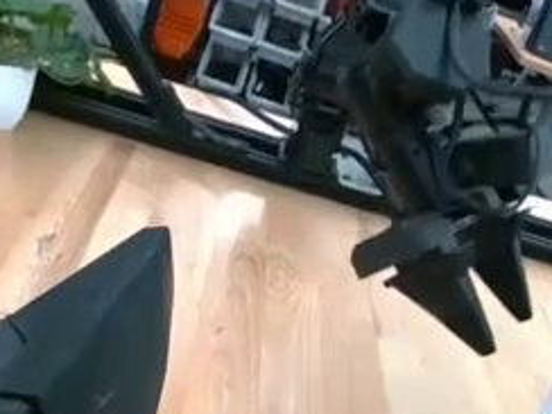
Depth comparison of the spot at pixel [121, 360] and the spot at pixel [73, 116]: the farther is the spot at pixel [73, 116].
Depth comparison of the spot at pixel [218, 82] and the spot at pixel [32, 75]: the farther is the spot at pixel [218, 82].
Depth comparison of the spot at pixel [100, 96] and the spot at pixel [243, 105]: the farther is the spot at pixel [243, 105].
The spot at pixel [62, 399] lies at roughly 0.068 metres from the camera.
The spot at pixel [32, 75] and the spot at pixel [73, 116] are 0.088 metres apart.
